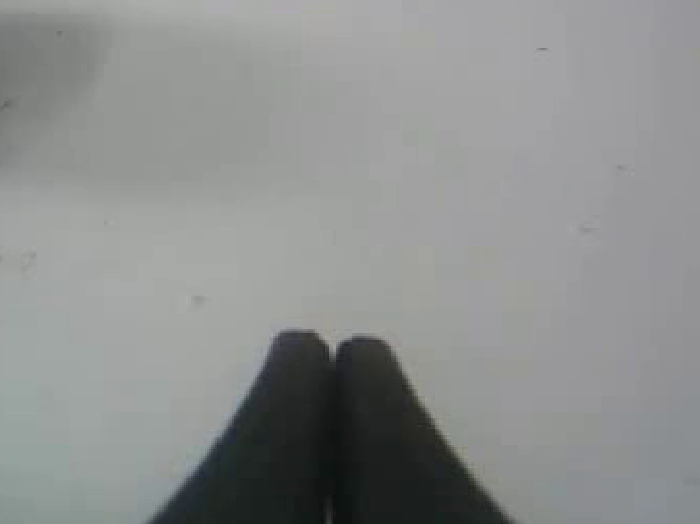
Query: For the point at [624, 373] and the point at [38, 59], whose distance to the camera is larger?
Options: the point at [624, 373] | the point at [38, 59]
Result: the point at [38, 59]
Query: Looking at this photo, what's the depth of the point at [100, 183]?
Options: 41.6cm | 60.5cm
Result: 41.6cm
Query: What's farther from the viewpoint: the point at [556, 264] or the point at [96, 438]?
Options: the point at [96, 438] | the point at [556, 264]
Result: the point at [556, 264]
Query: Now find how far the point at [100, 183] is from the point at [624, 373].
Options: 10.7cm | 87.0cm | 43.3cm | 21.6cm
Result: 21.6cm
Query: Which is nearer to us in this shot, the point at [626, 479] or the point at [427, 81]?
Options: the point at [626, 479] | the point at [427, 81]
Result: the point at [626, 479]
